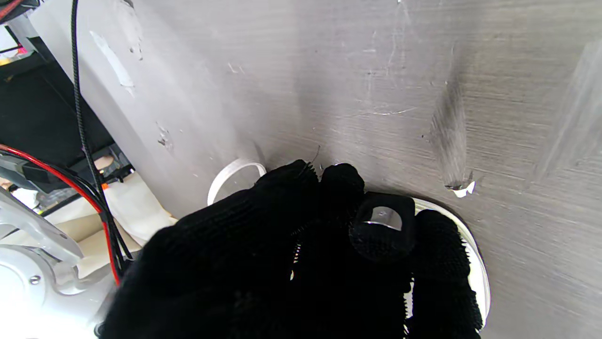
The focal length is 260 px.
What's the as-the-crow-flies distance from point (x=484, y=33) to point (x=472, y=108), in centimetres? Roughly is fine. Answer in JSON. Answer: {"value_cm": 3}
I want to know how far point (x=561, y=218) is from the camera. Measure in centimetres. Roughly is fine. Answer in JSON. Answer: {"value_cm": 13}
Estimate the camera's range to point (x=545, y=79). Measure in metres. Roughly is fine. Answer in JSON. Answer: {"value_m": 0.10}
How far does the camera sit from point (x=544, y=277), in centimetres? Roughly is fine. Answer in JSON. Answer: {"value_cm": 16}
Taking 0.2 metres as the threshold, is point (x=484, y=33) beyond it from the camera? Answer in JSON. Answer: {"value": false}
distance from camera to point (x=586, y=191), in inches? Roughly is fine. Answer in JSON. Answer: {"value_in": 5}
